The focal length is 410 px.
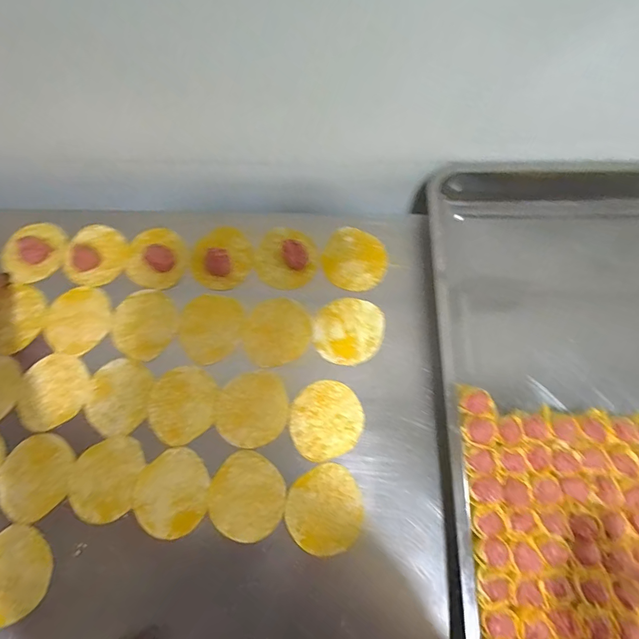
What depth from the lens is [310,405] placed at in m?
0.470

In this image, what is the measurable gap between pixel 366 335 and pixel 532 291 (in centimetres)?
49.1

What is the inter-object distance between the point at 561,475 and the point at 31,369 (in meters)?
0.607

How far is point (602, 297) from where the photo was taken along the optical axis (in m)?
0.734

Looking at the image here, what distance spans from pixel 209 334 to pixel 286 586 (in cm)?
28.7

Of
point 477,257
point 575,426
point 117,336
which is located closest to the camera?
point 575,426

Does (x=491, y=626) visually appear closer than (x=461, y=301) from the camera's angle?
Yes

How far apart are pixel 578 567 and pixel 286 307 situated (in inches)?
15.80

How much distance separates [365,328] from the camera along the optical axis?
49.6cm

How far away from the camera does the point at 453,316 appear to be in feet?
2.884

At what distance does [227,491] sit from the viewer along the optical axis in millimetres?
441

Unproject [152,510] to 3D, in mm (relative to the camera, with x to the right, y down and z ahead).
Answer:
(-179, 205, 439)

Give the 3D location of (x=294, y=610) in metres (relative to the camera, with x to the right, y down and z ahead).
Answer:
(-0.025, 0.296, 0.415)

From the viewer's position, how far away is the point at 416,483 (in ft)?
1.466

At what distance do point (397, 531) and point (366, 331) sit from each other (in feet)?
0.727

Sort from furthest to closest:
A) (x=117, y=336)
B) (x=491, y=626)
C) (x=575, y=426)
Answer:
(x=117, y=336), (x=575, y=426), (x=491, y=626)

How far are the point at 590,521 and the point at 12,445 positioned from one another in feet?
2.046

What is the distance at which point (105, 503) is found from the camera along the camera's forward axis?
0.443 m

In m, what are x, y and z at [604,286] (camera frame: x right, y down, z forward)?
(0.511, -0.059, 0.731)

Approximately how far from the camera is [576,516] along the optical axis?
0.401m

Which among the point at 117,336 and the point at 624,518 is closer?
the point at 624,518

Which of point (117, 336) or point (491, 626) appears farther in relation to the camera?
point (117, 336)

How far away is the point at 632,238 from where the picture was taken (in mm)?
692
